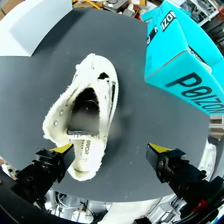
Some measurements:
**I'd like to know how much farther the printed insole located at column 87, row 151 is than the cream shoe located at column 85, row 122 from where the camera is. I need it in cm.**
4.4 cm.

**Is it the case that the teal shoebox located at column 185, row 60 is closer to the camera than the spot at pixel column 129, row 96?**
Yes.

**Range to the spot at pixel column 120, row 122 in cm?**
22.8 cm.

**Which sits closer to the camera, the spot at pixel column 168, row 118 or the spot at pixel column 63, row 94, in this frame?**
The spot at pixel column 63, row 94.

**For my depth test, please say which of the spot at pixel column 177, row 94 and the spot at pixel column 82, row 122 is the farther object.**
The spot at pixel column 177, row 94.

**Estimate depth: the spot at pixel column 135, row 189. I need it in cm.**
22.6 cm.

